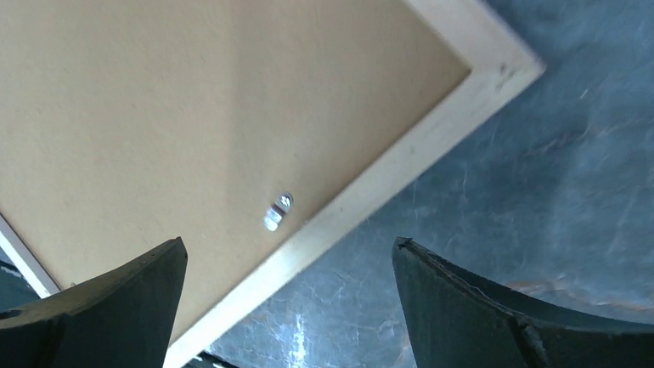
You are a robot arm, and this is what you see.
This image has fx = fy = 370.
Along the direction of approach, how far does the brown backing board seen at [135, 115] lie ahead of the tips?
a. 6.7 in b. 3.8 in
b
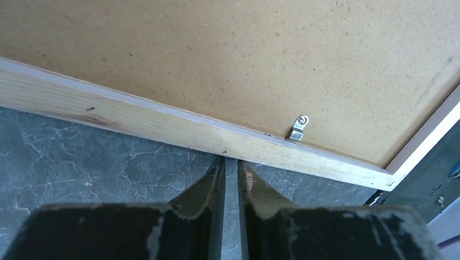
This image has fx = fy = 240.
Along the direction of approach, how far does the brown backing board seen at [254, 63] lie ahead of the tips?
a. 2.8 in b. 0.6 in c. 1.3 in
b
